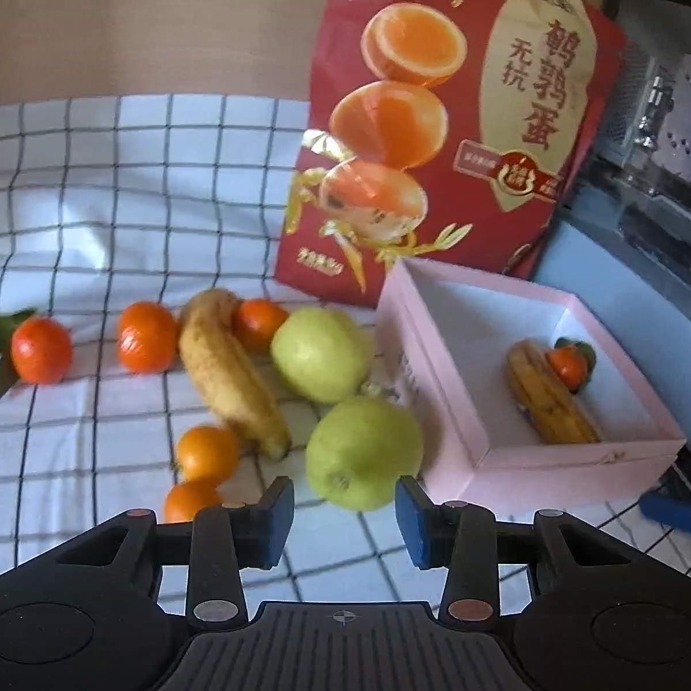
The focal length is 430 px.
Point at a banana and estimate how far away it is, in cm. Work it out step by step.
Pixel: (233, 389)
Endpoints: (198, 391), (255, 370)
Apparent span = √((255 - 198)² + (391 - 370)²) = 61 px
Physical span ≈ 3.6 cm
Depth = focal length × physical span / apparent span = 430 × 3.6 / 61 = 25.4 cm
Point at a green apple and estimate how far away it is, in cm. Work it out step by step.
Pixel: (368, 441)
Endpoints: (324, 496), (403, 407)
Apparent span = √((403 - 324)² + (496 - 407)²) = 119 px
Physical span ≈ 6.1 cm
Depth = focal length × physical span / apparent span = 430 × 6.1 / 119 = 22.0 cm
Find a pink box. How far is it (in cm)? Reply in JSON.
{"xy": [455, 381], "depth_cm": 23.2}
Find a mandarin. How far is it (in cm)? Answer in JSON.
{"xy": [146, 329], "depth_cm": 24.8}
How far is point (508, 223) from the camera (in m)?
0.342
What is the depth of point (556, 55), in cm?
24.9
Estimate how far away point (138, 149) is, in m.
0.309
